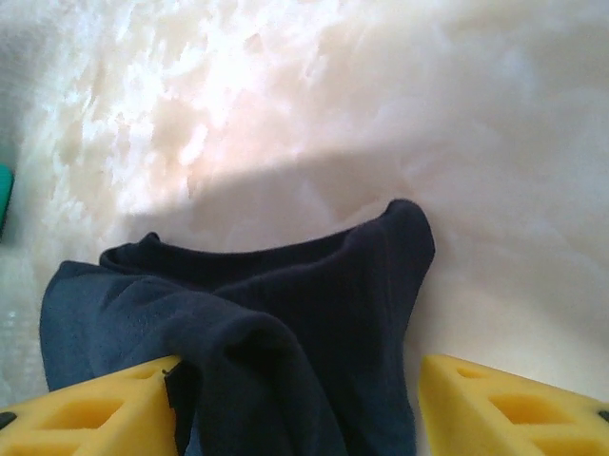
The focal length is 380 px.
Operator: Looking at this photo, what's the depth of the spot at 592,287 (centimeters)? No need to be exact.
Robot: The distance from the camera to the spot at 592,287 is 10 cm.
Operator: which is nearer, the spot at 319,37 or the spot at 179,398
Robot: Comparing how far the spot at 319,37 and the spot at 179,398 are from the camera, the nearer is the spot at 179,398.
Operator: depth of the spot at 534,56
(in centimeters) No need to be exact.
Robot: From the lens, the spot at 534,56 is about 12 cm away.
